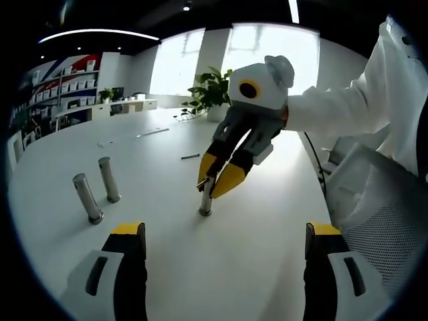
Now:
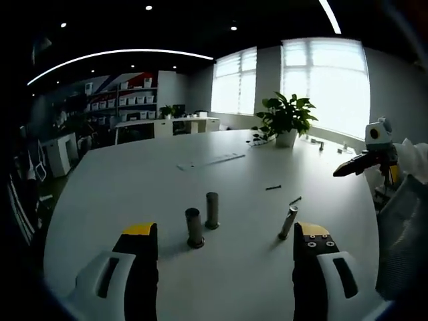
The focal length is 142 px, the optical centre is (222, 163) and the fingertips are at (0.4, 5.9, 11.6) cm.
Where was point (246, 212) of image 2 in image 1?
[152, 183]
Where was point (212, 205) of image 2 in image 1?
[105, 172]
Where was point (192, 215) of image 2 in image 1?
[82, 187]
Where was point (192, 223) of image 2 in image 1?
[83, 195]
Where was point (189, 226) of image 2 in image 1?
[82, 199]
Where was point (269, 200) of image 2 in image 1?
[182, 170]
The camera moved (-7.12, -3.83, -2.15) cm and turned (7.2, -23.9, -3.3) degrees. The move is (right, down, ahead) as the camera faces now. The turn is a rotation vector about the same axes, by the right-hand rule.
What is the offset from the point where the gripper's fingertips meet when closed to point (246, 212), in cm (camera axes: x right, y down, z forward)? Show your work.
In image 1: (152, 183)
Lens distortion: too large to triangulate
Depth ≈ 26.7 cm
Right of the camera ≈ 4.7 cm
Down from the camera ≈ 9.9 cm
Offset = (right, down, depth) − fingertips = (4.7, 9.9, 26.7) − (0.4, 5.9, 11.6) = (4.3, 4.0, 15.1) cm
Between the fingers? no
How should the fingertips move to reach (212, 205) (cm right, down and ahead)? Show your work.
In image 1: (105, 172)
Lens distortion: too large to triangulate
Depth ≈ 20.6 cm
Right of the camera ≈ -1.5 cm
Down from the camera ≈ 6.4 cm
Offset = (right, down, depth) − fingertips = (-1.5, 6.4, 20.6) − (0.4, 5.9, 11.6) = (-1.9, 0.5, 9.0) cm
Between the fingers? no
